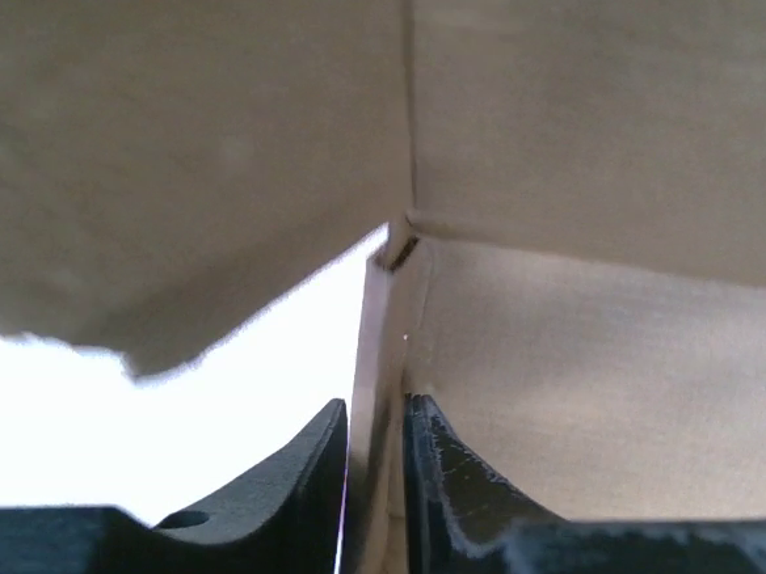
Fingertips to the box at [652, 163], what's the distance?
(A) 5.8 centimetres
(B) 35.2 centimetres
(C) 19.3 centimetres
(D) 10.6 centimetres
(D)
